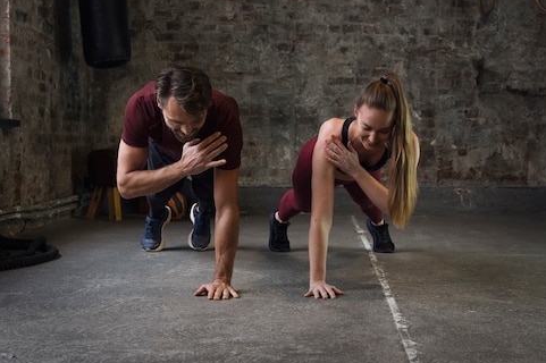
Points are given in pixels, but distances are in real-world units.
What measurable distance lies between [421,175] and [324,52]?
5.35 feet

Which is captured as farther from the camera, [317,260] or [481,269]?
[481,269]

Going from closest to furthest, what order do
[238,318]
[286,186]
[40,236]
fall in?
[238,318]
[40,236]
[286,186]

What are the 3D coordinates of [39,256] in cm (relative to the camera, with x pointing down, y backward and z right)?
(44, -363, -136)

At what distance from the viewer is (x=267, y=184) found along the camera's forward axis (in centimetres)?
658

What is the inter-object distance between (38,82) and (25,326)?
3355mm

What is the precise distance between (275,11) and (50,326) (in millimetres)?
4829

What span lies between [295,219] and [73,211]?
212 centimetres

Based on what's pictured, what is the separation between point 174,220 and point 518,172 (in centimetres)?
358

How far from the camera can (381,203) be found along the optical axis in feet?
10.1

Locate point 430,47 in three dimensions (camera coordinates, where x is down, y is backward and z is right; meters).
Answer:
(-1.40, -6.60, 1.63)

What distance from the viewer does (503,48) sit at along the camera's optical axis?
21.7 ft

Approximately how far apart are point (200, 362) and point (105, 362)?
0.30 m

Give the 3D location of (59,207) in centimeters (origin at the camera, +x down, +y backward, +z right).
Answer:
(23, -561, -192)

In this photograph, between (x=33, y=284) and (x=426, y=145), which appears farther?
(x=426, y=145)

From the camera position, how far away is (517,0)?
21.5ft

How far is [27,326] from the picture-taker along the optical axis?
7.70 feet

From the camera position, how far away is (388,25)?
6.58 metres

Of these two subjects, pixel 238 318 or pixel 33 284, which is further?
pixel 33 284

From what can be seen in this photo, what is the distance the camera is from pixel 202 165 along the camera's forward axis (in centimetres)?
271

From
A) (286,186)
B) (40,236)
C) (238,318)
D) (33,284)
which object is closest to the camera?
(238,318)

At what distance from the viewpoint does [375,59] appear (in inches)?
259

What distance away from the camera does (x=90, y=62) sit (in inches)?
230
